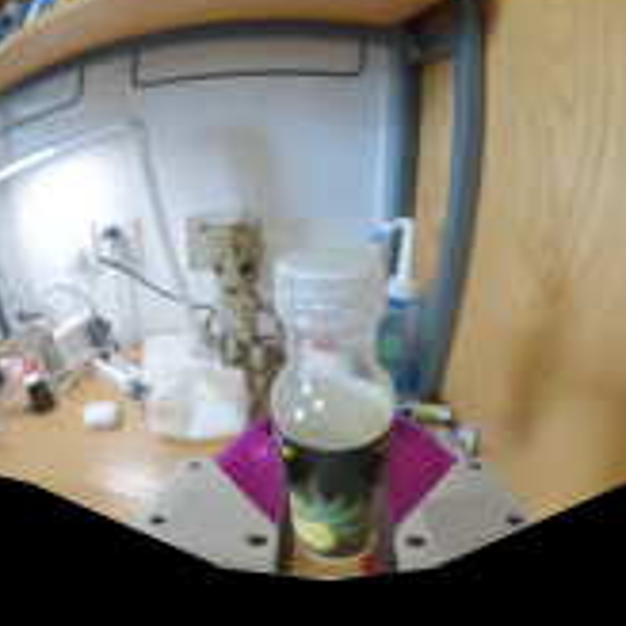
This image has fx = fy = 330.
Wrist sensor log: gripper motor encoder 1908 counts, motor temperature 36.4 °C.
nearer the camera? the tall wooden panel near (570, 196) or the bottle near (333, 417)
The bottle
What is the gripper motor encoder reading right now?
The gripper motor encoder reads 1908 counts.
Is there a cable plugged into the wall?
Yes, a dark cable is plugged into an outlet on the wall.
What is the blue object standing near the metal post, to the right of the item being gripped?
It is a blue squeeze-style bottle with a white bent spout.
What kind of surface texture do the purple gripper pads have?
Parallel ridges
